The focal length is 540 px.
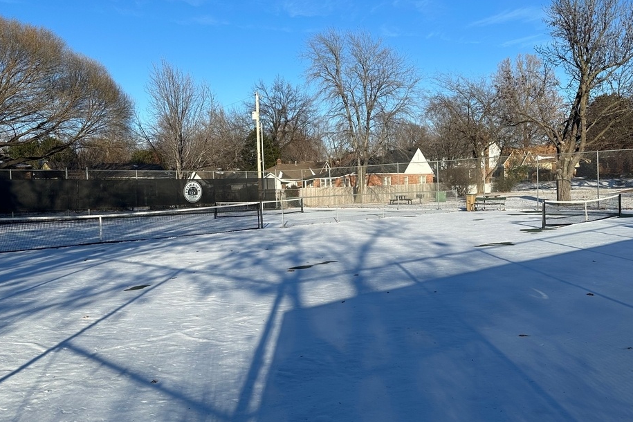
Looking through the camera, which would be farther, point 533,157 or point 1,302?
point 533,157

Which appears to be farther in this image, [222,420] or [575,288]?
[575,288]

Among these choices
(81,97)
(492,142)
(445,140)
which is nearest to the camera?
(81,97)

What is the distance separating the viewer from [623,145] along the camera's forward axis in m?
49.8

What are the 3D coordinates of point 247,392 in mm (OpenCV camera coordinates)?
(-651, 1706, 5037)

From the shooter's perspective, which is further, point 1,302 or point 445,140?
point 445,140

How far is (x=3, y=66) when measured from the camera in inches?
1302

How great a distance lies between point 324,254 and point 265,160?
201 feet

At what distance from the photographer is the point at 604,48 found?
29.2m

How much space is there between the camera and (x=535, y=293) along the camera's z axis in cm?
846

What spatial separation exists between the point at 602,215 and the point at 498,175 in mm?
32259

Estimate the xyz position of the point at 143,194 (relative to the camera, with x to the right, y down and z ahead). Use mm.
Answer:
(-9163, -892, 28404)

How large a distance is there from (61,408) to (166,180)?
24.4 m

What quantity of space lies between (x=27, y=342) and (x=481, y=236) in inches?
500

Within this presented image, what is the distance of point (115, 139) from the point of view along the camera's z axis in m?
42.4

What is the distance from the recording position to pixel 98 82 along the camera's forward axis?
41.8 metres

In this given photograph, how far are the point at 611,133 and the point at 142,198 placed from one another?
29.8m

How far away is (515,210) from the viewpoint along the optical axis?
89.2ft

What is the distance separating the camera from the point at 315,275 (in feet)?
35.7

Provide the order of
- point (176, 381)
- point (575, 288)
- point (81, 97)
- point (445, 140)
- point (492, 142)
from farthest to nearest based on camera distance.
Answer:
point (445, 140) > point (492, 142) > point (81, 97) > point (575, 288) > point (176, 381)

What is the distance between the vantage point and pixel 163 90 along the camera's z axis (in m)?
43.5

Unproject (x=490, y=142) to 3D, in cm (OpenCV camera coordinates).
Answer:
(1707, -669, 5396)

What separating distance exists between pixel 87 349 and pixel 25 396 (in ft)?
4.49
